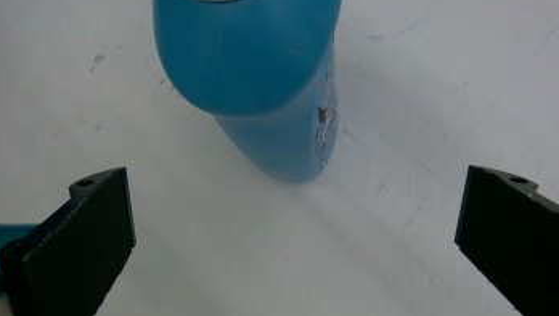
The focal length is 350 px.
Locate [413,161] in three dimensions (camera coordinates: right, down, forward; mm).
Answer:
(88, 2, 237)

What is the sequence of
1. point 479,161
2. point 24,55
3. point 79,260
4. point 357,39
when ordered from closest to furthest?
point 79,260 → point 479,161 → point 357,39 → point 24,55

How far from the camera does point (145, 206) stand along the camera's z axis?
10.03 inches

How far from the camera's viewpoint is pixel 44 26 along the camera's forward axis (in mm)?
297

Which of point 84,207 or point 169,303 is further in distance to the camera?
point 169,303

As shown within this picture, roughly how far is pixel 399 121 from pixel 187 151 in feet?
0.50

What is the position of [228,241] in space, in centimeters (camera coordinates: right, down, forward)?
(-3.6, 5.8, 24.3)

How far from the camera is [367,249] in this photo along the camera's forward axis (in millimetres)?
231

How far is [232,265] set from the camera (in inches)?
9.44

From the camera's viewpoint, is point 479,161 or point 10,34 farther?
point 10,34

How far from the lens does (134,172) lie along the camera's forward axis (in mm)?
261

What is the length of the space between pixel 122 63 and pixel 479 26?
267mm

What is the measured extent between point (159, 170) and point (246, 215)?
0.246 feet

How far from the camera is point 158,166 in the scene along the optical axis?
25.9cm

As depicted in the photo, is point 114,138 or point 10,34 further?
point 10,34

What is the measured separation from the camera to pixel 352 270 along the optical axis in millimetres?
230

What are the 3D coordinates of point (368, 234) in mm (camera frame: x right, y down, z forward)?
(58, 51, 233)

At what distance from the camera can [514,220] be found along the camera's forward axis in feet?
0.27

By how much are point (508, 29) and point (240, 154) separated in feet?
0.66

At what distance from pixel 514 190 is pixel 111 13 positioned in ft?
1.03

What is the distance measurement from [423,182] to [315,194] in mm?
70

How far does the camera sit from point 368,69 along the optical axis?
25.2cm

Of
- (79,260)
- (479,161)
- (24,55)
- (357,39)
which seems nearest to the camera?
(79,260)
